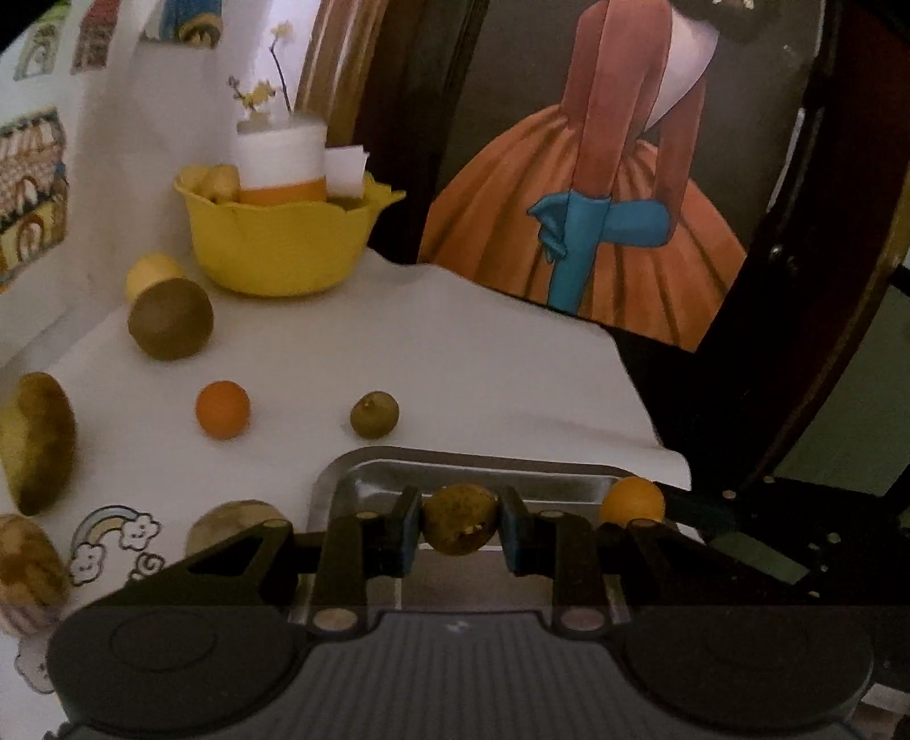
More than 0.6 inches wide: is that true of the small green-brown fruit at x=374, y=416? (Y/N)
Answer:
Y.
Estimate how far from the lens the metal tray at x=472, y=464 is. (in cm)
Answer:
23.1 centimeters.
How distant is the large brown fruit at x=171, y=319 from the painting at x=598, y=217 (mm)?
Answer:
636 millimeters.
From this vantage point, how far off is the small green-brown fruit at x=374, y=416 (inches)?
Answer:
9.3 inches.
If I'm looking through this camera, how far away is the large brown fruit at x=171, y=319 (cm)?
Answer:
22.8 centimeters.
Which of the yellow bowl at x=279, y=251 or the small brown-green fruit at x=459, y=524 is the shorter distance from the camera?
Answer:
The small brown-green fruit.
